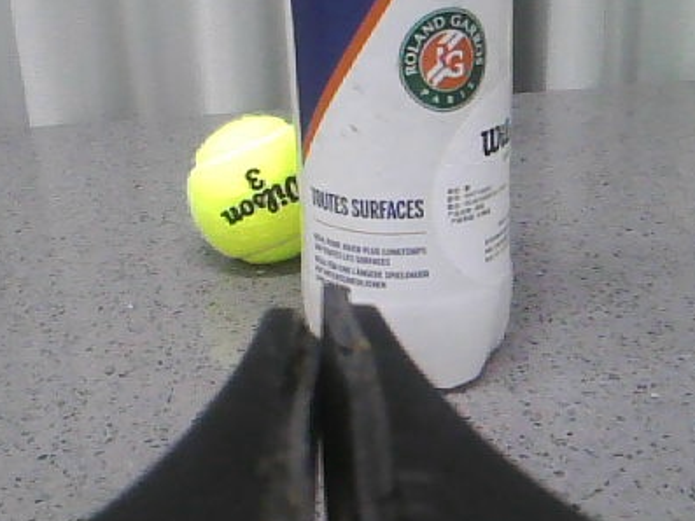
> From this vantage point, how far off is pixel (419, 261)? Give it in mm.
The depth is 272 millimetres.
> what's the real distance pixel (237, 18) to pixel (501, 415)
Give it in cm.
It's about 44.3 centimetres.
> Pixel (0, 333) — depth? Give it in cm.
Depth: 35.5 centimetres.
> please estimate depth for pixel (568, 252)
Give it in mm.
Estimated at 396 millimetres.
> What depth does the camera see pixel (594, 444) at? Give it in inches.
Its depth is about 10.7 inches.
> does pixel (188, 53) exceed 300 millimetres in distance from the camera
yep
